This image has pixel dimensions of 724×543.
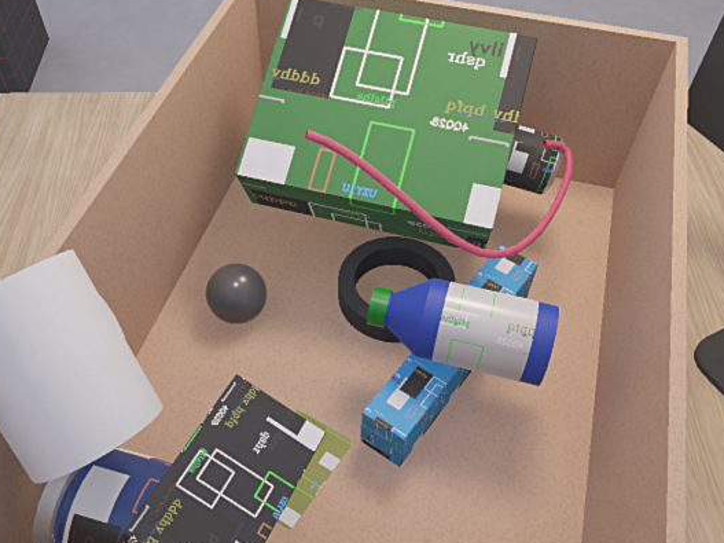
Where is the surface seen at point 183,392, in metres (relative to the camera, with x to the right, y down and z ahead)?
(-0.149, 0.101, 0.580)

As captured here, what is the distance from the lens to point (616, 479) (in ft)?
1.518

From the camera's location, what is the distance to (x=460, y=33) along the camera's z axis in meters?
0.597

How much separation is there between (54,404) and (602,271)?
1.656 feet

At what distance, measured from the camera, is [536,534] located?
20.19 inches

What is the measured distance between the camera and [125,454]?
0.465 meters

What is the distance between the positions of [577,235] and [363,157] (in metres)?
0.258

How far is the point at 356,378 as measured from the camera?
23.42 inches

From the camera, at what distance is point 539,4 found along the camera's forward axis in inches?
86.23

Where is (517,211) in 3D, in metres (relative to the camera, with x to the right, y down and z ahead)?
(0.156, -0.060, 0.731)

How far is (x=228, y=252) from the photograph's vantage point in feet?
2.240

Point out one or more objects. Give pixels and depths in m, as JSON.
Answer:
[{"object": "ball", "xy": [236, 293], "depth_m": 0.591}, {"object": "bottle", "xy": [470, 327], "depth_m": 0.507}]

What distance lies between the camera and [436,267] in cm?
64.7
